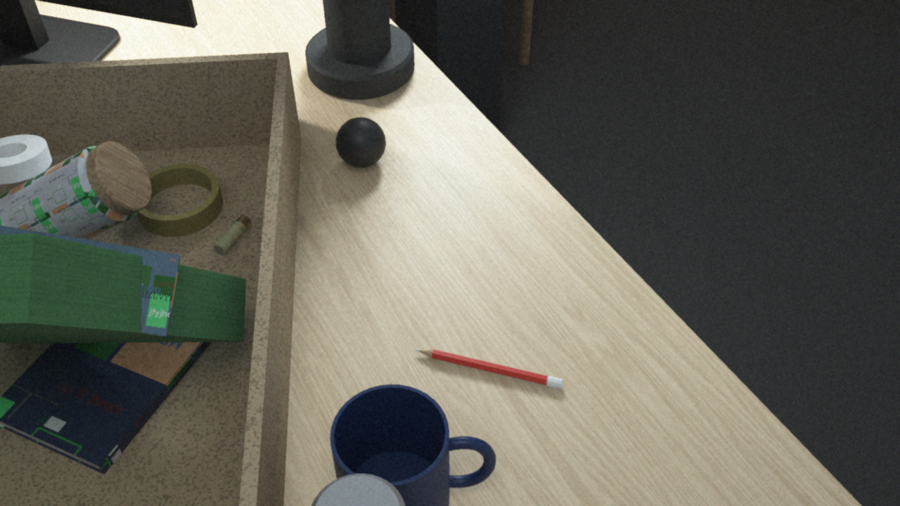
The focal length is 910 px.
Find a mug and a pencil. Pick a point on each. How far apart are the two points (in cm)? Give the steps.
Mug: pixel (403, 444), depth ≈ 77.1 cm
Pencil: pixel (493, 367), depth ≈ 83.6 cm
Difference across the image ≈ 9.7 cm
Depth difference = 83.6 − 77.1 = 6.5 cm
Distance = √(difference across the image² + depth difference²) = √(9.7² + 6.5²) = 11.7 cm
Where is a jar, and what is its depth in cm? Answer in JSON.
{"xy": [80, 194], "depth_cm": 84.4}
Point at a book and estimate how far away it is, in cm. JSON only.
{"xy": [94, 396], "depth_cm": 80.6}
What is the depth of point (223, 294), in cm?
76.1
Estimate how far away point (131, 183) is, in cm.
87.5
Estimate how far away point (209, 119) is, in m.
1.037
